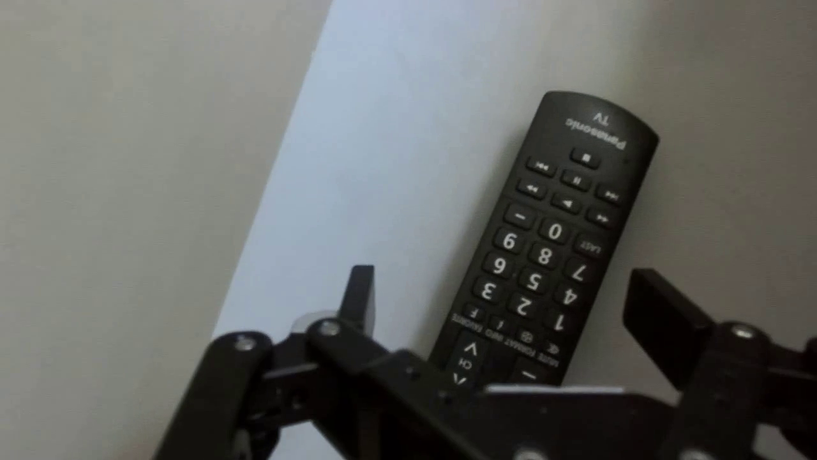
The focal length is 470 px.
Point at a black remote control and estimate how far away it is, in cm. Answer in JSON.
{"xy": [526, 296], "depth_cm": 16.9}
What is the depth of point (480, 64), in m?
0.218
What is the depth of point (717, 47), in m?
0.215
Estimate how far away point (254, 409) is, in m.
0.092
